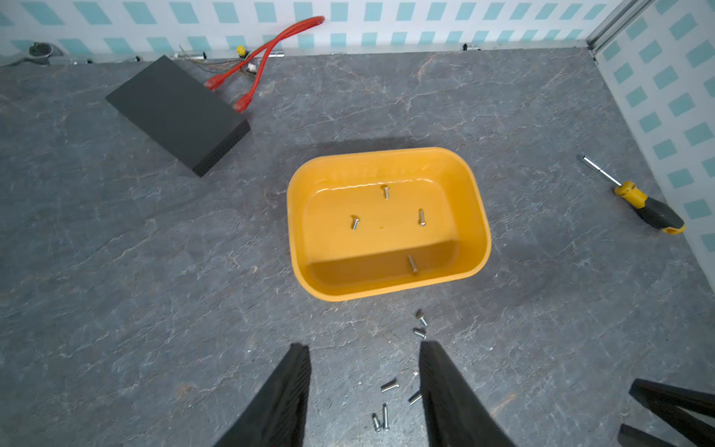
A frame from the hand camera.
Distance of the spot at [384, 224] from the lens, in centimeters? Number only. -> 36.3
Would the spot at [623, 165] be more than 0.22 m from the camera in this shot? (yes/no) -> yes
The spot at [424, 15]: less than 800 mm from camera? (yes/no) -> yes
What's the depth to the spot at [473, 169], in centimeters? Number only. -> 41.6
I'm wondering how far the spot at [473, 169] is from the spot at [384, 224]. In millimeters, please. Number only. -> 182
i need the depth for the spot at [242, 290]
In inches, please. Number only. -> 12.4
